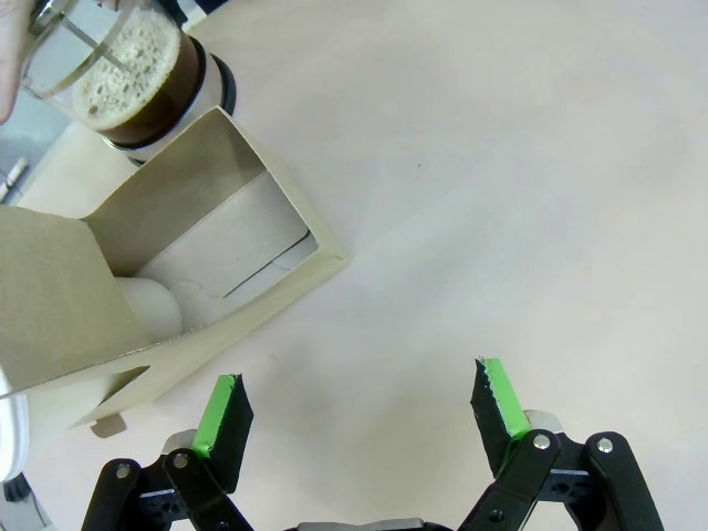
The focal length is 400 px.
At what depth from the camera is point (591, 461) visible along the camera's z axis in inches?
3.13

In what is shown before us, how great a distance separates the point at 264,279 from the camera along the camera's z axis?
252 mm

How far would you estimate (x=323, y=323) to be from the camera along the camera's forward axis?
0.245 meters

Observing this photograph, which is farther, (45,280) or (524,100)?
(524,100)

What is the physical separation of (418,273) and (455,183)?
6.1 centimetres

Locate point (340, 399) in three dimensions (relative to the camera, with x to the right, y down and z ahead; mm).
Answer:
(-8, 79, 239)

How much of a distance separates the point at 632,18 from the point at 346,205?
0.961 ft

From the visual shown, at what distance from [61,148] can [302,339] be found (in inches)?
11.58

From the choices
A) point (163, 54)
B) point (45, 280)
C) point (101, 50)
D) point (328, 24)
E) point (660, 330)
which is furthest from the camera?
point (328, 24)

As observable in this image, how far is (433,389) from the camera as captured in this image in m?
0.231

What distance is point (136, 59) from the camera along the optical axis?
170 mm

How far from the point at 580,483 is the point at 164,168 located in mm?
213

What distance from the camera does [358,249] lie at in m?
0.245

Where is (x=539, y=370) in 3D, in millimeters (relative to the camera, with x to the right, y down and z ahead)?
(113, 60, 222)

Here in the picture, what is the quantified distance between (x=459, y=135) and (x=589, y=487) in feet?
0.705

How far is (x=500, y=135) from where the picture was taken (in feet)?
0.777

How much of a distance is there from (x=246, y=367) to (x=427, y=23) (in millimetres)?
273

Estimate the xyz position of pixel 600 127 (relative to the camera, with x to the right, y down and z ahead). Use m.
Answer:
(0.169, -0.099, 0.226)

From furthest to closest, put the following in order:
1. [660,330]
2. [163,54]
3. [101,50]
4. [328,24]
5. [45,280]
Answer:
[328,24], [660,330], [163,54], [101,50], [45,280]

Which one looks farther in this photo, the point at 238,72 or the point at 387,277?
the point at 238,72

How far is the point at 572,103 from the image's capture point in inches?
9.07

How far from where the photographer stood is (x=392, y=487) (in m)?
0.229

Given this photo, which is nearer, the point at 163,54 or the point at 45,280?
the point at 45,280
